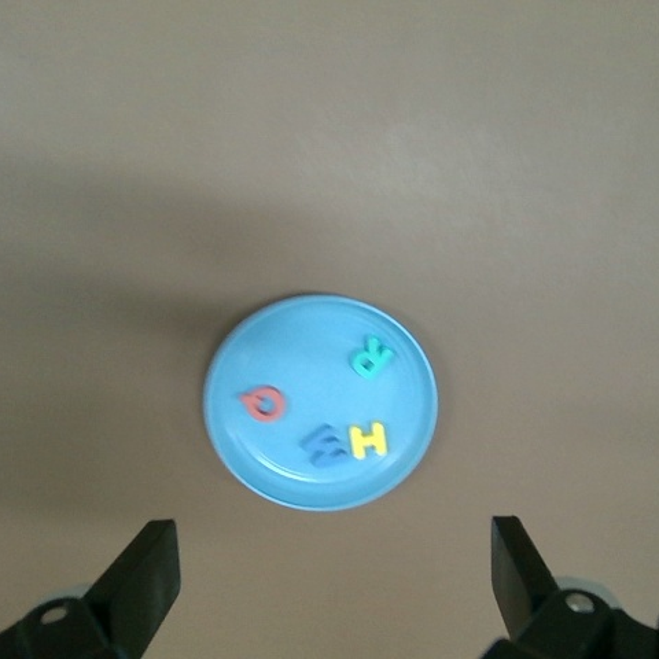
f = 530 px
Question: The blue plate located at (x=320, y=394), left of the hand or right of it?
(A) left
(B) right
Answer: (A) left

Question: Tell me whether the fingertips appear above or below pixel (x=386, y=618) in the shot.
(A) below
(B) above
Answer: (B) above

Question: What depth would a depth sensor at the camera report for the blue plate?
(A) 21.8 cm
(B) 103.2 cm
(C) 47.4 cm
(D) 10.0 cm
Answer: (C) 47.4 cm

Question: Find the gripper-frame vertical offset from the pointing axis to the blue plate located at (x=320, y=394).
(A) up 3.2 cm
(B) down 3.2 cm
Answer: (B) down 3.2 cm

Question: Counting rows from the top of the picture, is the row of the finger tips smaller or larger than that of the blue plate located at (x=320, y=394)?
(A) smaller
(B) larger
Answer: (B) larger

